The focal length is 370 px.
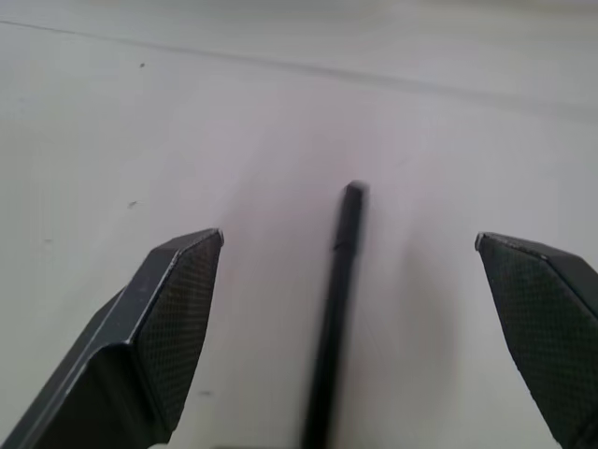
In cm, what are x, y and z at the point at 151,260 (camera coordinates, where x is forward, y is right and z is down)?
(7.3, -2.8, 0.7)

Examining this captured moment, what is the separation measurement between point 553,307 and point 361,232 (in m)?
0.09

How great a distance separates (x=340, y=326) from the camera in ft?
0.44

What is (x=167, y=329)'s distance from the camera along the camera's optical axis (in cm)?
6.7

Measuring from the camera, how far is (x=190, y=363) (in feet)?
0.25

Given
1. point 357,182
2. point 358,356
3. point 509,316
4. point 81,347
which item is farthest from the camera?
point 357,182

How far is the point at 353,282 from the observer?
0.479 ft

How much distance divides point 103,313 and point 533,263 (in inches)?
3.32

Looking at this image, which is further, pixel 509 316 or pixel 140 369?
pixel 509 316

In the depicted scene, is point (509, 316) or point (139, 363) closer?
point (139, 363)

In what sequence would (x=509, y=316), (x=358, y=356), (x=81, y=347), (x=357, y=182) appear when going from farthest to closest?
(x=357, y=182)
(x=358, y=356)
(x=509, y=316)
(x=81, y=347)

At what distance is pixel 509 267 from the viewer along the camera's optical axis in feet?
0.28

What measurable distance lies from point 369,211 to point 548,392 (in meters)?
0.10

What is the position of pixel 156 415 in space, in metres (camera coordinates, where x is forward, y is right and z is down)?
(0.066, -0.025, 0.034)

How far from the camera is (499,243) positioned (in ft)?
0.30

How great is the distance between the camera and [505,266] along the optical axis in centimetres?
8.8

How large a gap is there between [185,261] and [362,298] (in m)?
0.08

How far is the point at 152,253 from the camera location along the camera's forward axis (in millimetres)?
76

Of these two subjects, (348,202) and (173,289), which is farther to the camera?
(348,202)

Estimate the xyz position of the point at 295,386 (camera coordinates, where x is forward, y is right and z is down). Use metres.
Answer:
(0.121, 0.001, 0.054)

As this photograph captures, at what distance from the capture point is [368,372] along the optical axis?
125 mm

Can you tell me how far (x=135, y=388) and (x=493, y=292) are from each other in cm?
8.6

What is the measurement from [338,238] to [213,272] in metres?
0.07
